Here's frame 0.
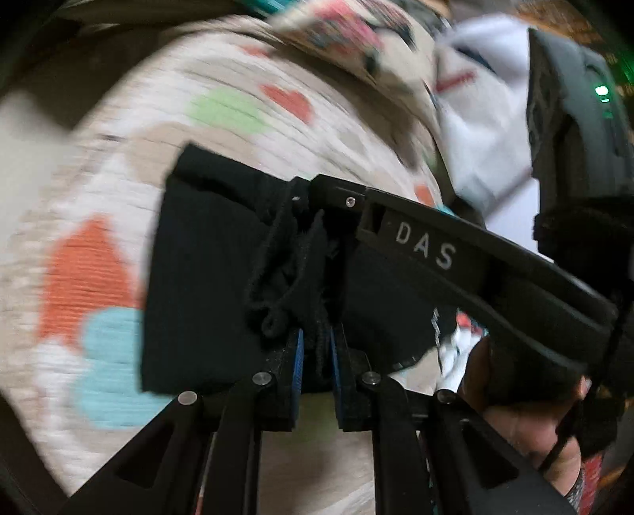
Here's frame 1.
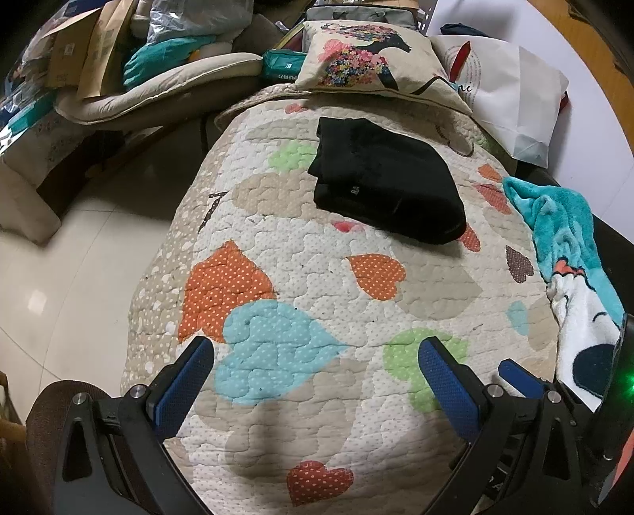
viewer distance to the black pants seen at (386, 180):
225 mm.
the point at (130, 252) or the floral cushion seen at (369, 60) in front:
The floral cushion seen at (369, 60).
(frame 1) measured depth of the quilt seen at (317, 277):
212 mm.
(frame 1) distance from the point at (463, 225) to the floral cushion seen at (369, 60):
375 mm.
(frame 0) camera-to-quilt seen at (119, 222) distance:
126 mm.
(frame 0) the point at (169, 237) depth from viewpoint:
146 mm.
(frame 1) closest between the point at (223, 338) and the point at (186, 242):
The point at (223, 338).
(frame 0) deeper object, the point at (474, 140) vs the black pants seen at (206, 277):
The point at (474, 140).
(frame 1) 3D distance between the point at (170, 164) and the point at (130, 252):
442 mm.
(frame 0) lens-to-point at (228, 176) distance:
168 mm.
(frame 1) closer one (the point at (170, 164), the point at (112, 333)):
The point at (112, 333).
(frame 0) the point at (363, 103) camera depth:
397 mm.
